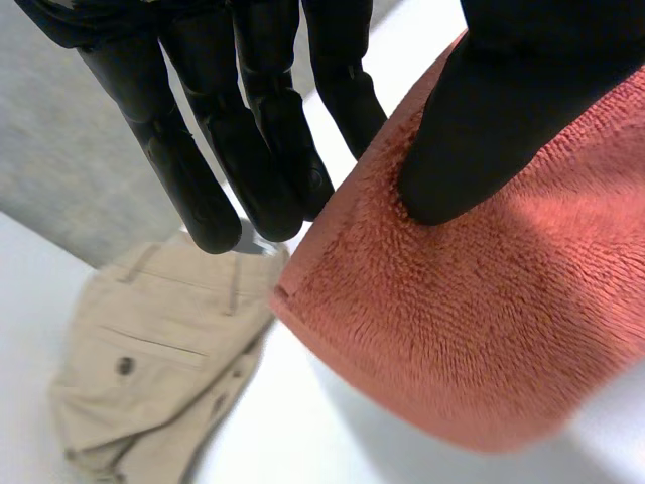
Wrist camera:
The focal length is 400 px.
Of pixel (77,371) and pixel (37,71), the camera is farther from pixel (37,71).
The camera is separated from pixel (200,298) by 362 millimetres.
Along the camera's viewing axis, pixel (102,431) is 329 millimetres out.
